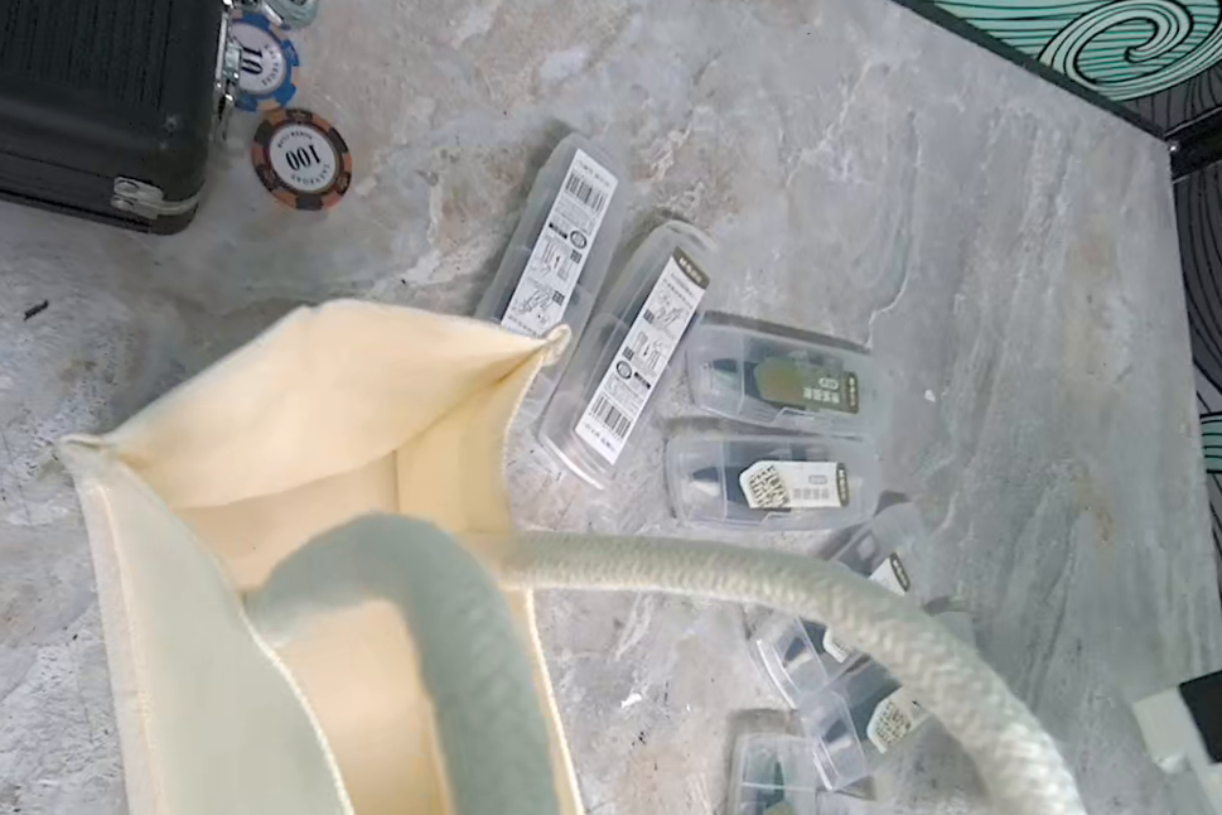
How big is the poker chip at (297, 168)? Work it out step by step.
Actual size ≈ 4.1 cm
Opposite edges: (285, 205), (317, 115)
Apparent size = √((317 − 285)² + (205 − 115)²) = 96 px
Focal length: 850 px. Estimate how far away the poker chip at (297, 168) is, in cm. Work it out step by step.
Depth = focal length × actual size / apparent size = 850 × 4.1 / 96 = 36.3 cm
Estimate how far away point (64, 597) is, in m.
0.290
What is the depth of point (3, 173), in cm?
27.7
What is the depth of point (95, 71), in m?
0.267
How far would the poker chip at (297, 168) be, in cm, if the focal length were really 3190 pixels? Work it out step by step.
Depth = focal length × actual size / apparent size = 3190 × 4.1 / 96 = 136.2 cm
